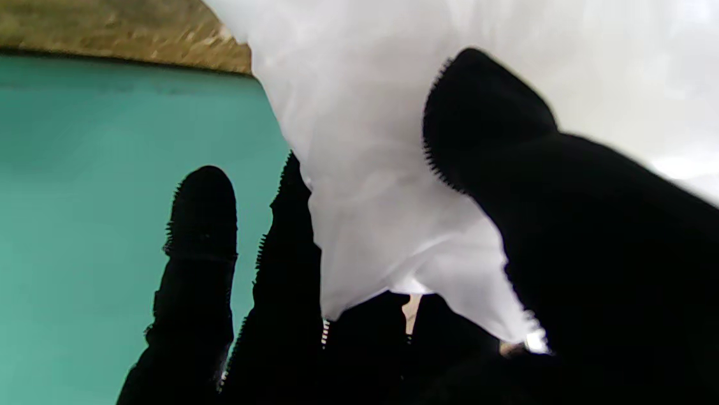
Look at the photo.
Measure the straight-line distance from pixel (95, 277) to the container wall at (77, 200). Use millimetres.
roughly 30mm
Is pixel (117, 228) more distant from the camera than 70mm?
yes
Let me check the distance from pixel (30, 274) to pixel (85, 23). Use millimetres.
roughly 92mm
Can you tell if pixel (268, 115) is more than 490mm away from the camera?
no
